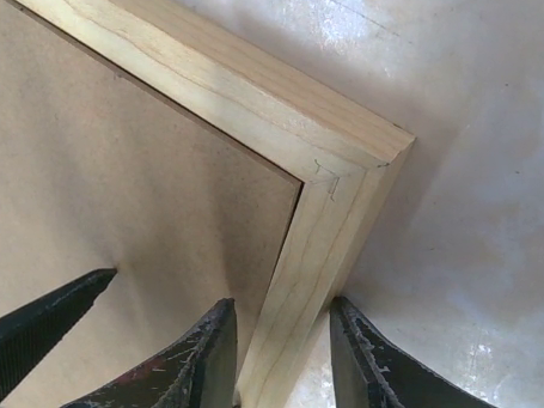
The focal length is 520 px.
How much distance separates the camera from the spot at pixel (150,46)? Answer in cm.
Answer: 12.6 cm
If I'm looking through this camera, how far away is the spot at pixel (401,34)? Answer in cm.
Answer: 10.3 cm
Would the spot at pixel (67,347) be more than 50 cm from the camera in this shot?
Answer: no
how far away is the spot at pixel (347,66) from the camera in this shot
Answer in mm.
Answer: 113 mm
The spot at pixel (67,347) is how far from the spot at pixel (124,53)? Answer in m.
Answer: 0.183 m
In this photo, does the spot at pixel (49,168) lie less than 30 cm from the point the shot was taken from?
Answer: yes
